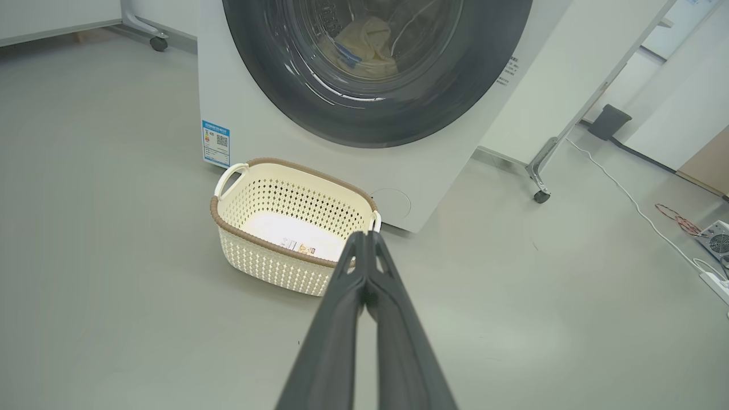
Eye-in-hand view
Roughly how far is the spot at pixel (619, 161) from the spot at pixel (296, 175) in the actual scene? Answer in centimetres. Digits only. 292.0
How far is the spot at pixel (209, 376) from the spot at pixel (563, 175)? Answer in centimetres. Digits only. 181.2
From where this photo was taken, how far away is the spot at pixel (213, 96)? Answer in centimetres. Digits only. 55.1
